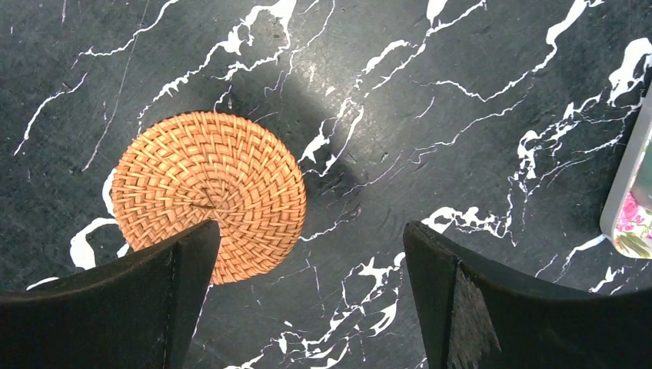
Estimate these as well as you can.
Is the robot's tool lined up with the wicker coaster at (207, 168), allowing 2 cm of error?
no
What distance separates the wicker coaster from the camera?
16.8 cm
